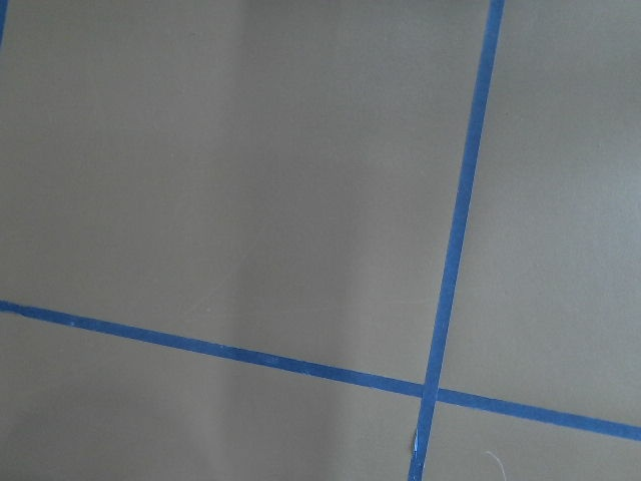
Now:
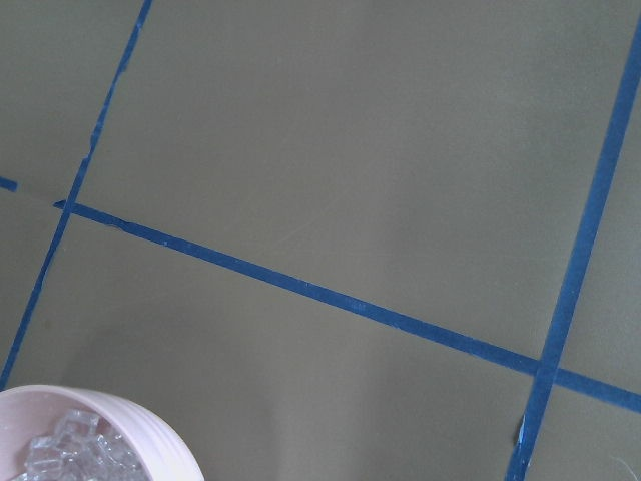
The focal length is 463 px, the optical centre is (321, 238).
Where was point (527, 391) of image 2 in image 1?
[417, 410]
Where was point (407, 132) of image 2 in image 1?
[292, 197]
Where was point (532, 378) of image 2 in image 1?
[419, 399]
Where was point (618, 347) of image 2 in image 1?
[480, 365]
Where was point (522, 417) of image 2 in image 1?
[415, 431]
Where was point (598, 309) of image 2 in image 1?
[463, 337]
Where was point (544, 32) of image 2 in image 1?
[400, 97]
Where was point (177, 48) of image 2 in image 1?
[41, 116]
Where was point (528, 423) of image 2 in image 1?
[420, 435]
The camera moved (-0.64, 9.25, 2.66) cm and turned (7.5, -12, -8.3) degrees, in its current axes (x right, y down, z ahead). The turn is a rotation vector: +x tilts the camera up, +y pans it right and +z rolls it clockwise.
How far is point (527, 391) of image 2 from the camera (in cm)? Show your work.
Same point in image 1: (417, 410)
Lens distortion: small
Without the rotation = (417, 410) rotated by (-7.5, 12, 8.3) degrees = (499, 519)
Shift in y = 519 - 391 = 128 px
Pixels from centre = 519 - 238 = 281 px
Depth = (focal length · move down - pixels from centre · move ahead) / shift = (463 · 9.25 - 281 · 2.66) / 128 = (4282.75 - 747.46) / 128 = 3535.29 / 128 = 27.6 cm
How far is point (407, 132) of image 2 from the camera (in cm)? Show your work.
Same point in image 1: (292, 197)
Lens distortion: small
Without the rotation = (292, 197) rotated by (-7.5, 12, 8.3) degrees = (391, 261)
Shift in y = 261 - 132 = 129 px
Pixels from centre = 261 - 238 = 23 px
Depth = (focal length · move down - pixels from centre · move ahead) / shift = (463 · 9.25 - 23 · 2.66) / 129 = (4282.75 - 61.18) / 129 = 4221.57 / 129 = 32.7 cm
